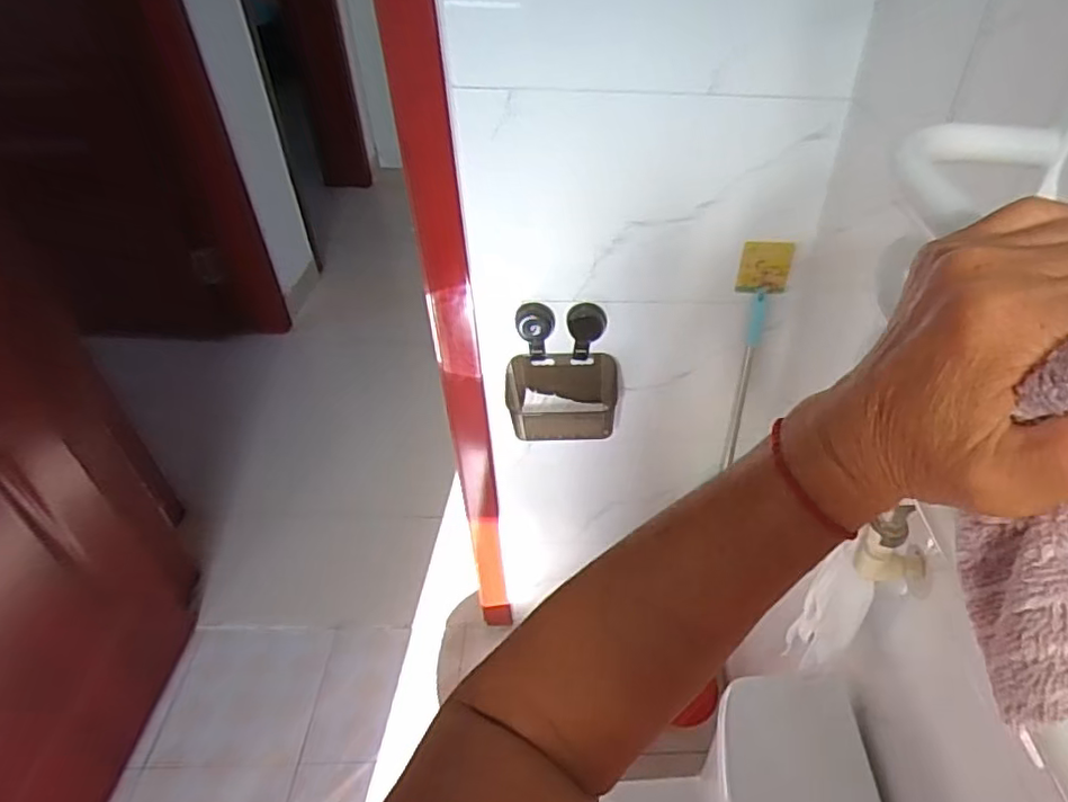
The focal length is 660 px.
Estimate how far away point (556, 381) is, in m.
0.995
